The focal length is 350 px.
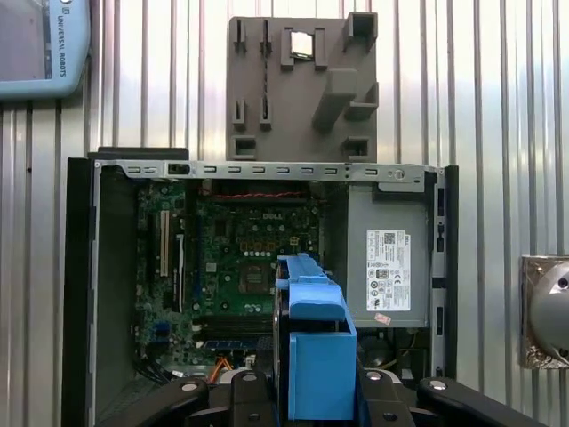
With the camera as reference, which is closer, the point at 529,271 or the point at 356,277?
the point at 356,277

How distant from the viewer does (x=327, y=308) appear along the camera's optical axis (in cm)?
11.3

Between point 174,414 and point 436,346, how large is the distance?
0.298 m

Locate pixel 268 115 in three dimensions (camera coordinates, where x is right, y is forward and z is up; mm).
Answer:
(-19, 468, 136)

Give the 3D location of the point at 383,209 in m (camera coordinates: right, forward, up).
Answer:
(0.097, 0.340, 0.008)

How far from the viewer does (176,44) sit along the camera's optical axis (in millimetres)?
498

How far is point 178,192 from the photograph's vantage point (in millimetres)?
473

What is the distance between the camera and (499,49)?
1.682ft

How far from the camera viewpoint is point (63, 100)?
491 millimetres

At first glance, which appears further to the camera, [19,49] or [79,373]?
[19,49]

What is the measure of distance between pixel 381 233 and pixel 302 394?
25.1 cm

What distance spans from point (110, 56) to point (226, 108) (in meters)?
0.180

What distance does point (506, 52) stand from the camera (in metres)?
0.513

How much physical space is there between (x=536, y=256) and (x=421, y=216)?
284mm

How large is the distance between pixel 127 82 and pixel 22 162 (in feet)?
0.603

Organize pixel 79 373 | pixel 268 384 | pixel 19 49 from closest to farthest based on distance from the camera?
1. pixel 268 384
2. pixel 79 373
3. pixel 19 49

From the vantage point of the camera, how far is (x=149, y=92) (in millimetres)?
495

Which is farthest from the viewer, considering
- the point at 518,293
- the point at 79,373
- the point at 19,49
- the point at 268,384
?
the point at 518,293

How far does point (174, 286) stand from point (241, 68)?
30.7cm

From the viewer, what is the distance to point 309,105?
494 mm

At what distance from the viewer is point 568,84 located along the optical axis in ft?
1.689

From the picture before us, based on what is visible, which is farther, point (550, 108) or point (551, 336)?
point (550, 108)

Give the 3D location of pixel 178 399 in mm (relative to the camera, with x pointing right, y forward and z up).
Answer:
(-30, 100, -52)
